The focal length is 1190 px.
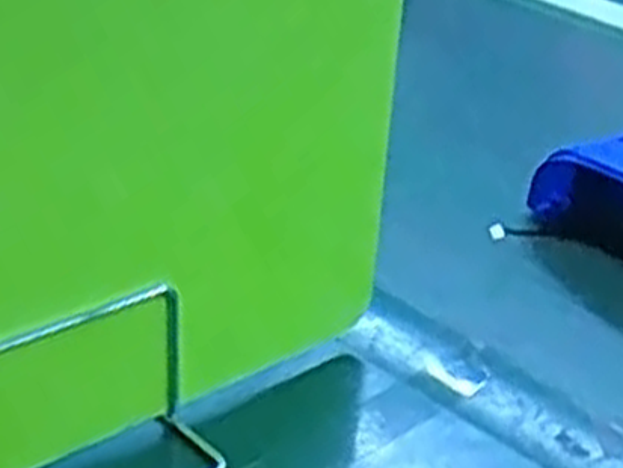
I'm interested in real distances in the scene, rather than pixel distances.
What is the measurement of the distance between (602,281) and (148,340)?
29.4 cm

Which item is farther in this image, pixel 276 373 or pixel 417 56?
pixel 417 56

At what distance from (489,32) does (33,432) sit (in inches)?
21.62

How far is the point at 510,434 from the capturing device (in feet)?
1.83

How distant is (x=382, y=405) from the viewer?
0.57m

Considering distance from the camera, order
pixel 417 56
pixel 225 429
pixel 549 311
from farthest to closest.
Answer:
1. pixel 417 56
2. pixel 549 311
3. pixel 225 429

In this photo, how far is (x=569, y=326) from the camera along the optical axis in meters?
0.64

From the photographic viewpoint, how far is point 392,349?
0.61 meters

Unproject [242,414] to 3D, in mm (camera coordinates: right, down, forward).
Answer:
(-33, 87, 574)

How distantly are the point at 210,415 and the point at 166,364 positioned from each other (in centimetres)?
4.9

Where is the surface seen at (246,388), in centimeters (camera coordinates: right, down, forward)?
(-3.2, 7.6, 58.3)

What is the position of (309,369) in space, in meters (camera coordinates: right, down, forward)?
(-0.001, 0.069, 0.602)

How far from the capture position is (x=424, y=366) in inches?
23.63

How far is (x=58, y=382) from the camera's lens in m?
0.50

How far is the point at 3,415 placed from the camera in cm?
49.3

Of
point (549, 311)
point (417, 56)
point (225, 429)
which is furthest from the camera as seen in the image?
point (417, 56)

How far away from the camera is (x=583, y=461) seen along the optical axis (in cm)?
54.2

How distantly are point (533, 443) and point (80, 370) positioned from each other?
0.21 metres

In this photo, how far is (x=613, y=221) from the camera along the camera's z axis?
69.9cm

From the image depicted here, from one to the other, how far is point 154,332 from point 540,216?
0.29 metres

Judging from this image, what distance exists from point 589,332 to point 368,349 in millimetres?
125

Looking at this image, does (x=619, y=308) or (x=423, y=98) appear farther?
(x=423, y=98)
